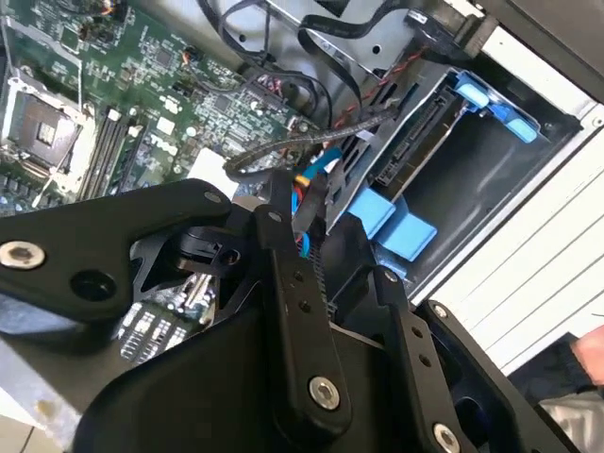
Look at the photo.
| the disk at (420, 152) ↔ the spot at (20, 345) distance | 19 cm. |
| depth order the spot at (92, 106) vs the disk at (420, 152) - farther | The spot at (92, 106). |
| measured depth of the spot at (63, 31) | 31 cm. |
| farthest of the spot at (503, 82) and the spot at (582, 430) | The spot at (582, 430). |
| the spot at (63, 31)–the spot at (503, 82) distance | 34 cm. |
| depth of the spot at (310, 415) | 6 cm. |
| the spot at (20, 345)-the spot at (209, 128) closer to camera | The spot at (20, 345). |
